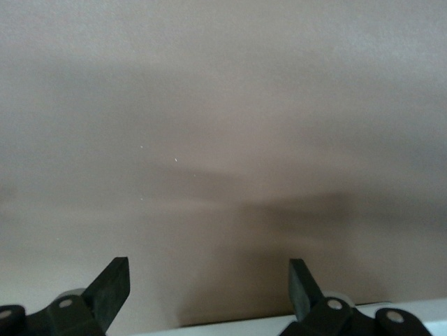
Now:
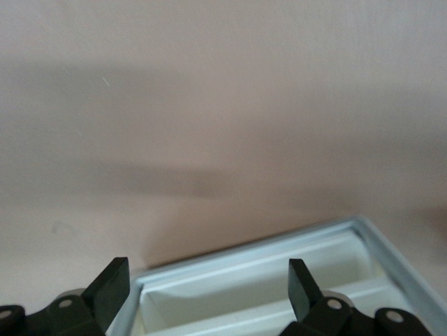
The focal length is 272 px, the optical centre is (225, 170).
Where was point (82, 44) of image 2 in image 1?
[162, 128]
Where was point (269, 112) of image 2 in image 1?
[322, 202]
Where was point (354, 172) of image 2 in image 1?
[395, 263]
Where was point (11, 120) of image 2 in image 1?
[83, 182]
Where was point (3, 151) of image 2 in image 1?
[70, 206]
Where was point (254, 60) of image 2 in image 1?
[315, 158]
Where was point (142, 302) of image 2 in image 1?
out of view
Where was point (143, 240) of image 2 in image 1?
[181, 299]
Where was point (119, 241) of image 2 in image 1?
[159, 297]
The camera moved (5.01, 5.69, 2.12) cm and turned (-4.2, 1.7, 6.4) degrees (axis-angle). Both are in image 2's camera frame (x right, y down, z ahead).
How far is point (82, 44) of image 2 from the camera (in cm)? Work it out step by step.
Match in image 1: (162, 128)
Lens distortion: small
Without the rotation = (162, 128) rotated by (4.2, -1.7, -6.4) degrees = (147, 115)
Disparity in y = 115 − 44 = 71 px
Pixels from centre = 115 − 170 = -55 px
Depth = (focal length × move down − pixels from centre × move ahead) ÷ disparity = (272 × 5.69 − (-55) × 2.12) ÷ 71 = (1547.68 − (-116.6)) ÷ 71 = 1664.28 ÷ 71 = 23.4 cm
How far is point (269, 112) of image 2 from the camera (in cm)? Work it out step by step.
Match in image 1: (322, 202)
Lens distortion: small
Without the rotation = (322, 202) rotated by (4.2, -1.7, -6.4) degrees = (314, 171)
Disparity in y = 171 − 112 = 59 px
Pixels from centre = 171 − 170 = 1 px
Depth = (focal length × move down − pixels from centre × move ahead) ÷ disparity = (272 × 5.69 − 1 × 2.12) ÷ 59 = (1547.68 − 2.12) ÷ 59 = 1545.56 ÷ 59 = 26.2 cm
